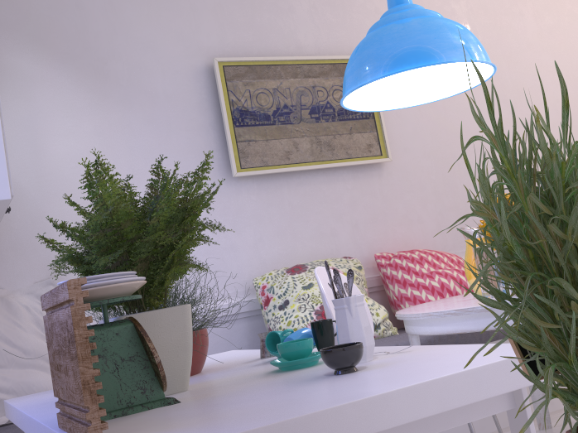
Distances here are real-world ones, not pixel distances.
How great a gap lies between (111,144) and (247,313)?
1.06 m

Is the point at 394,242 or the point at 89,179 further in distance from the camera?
the point at 394,242

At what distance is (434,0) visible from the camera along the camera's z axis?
4567mm

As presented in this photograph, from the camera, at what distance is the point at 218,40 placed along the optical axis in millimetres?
3872

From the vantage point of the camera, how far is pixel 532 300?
15.1 inches

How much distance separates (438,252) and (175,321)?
8.61 ft

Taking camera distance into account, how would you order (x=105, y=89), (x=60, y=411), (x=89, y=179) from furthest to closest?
(x=105, y=89), (x=89, y=179), (x=60, y=411)

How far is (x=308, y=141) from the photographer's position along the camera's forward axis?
3929 millimetres

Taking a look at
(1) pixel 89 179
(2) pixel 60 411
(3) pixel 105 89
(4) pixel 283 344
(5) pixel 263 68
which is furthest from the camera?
(5) pixel 263 68

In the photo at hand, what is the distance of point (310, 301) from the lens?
11.1 ft

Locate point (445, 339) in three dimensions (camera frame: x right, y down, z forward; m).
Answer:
(0.68, 0.54, 3.21)

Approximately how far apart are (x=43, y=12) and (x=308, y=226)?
1683 mm

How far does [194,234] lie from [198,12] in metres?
2.56

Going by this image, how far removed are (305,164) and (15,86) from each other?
1.47m

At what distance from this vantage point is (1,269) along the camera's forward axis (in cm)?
323

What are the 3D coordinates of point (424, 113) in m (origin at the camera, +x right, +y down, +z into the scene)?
(0.81, -0.62, 4.38)

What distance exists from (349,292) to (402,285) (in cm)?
235

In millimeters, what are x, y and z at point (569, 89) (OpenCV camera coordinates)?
(1915, -871, 4955)

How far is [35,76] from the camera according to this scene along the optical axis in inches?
135

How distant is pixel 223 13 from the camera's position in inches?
154

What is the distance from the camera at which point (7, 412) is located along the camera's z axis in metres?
2.12

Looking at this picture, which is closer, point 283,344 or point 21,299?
point 283,344

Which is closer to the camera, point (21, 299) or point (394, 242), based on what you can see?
point (21, 299)
